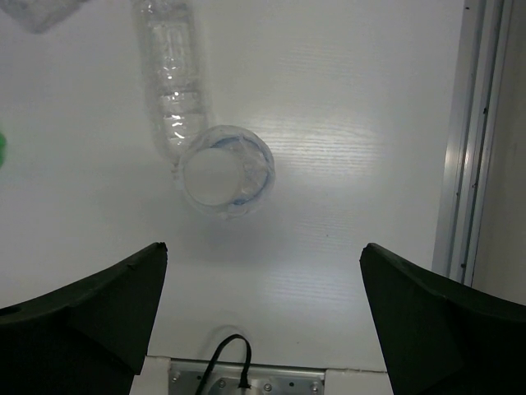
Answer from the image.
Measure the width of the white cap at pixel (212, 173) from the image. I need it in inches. 1.2 in
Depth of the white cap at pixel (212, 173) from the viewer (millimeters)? 170 mm
